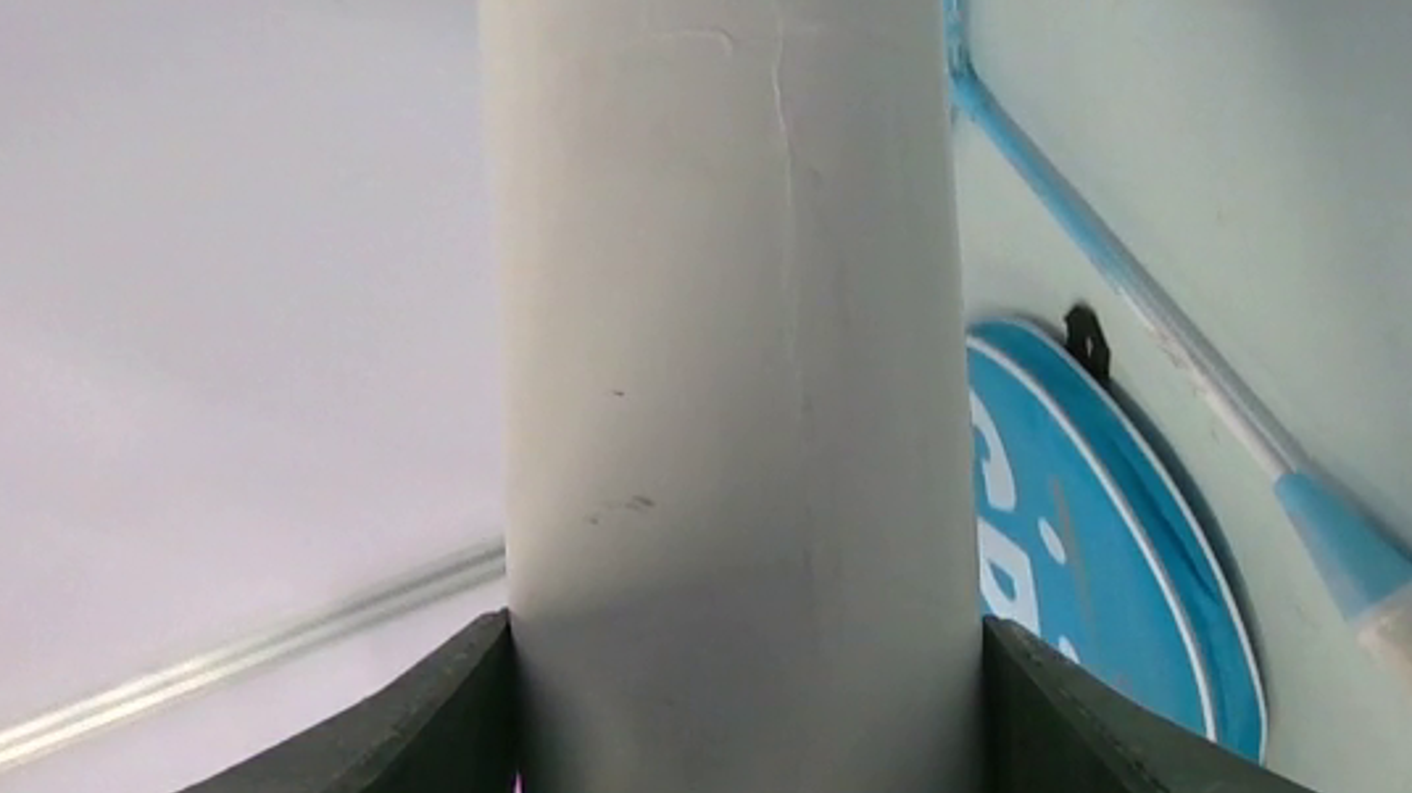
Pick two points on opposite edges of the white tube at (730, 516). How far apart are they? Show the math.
True size ≈ 5.7 cm
Endpoints: (510, 529), (970, 502)
Size in the image = √((970 − 510)² + (529 − 502)²) = 461 px
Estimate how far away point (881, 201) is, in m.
0.117
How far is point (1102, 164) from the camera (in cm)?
34.3
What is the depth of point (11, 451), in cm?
67.8
